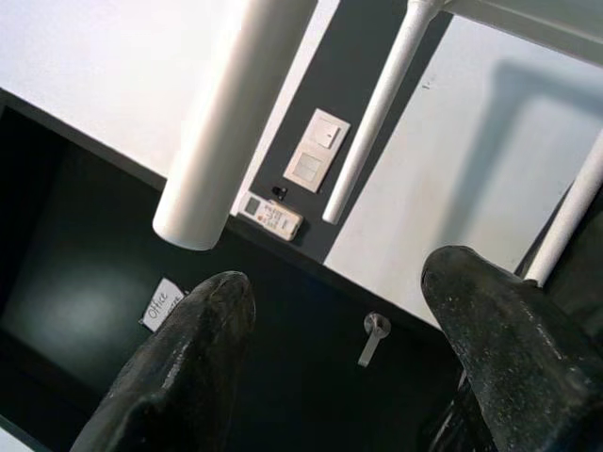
Q: Estimate depth: point [303, 178]. Answer in inches.
A: 31.0 in.
Q: For this image, is the camera closer to point [485, 337] or not, when compared with the top leg at [225, 112]?
A: Yes.
Q: distance camera the wall switch at [315, 155]
Answer in inches.
A: 30.6 in.
Q: Could you figure out which of point [275, 23] and point [464, 349] is farther away?
A: Point [275, 23].
Q: Please report the distance between the lens and point [471, 149]. Answer in inches.
A: 28.5 in.
Q: Depth to point [306, 260], please. Answer in inches.
A: 32.3 in.
Q: What's the camera's distance to point [506, 410] (inches)?
A: 2.7 in.
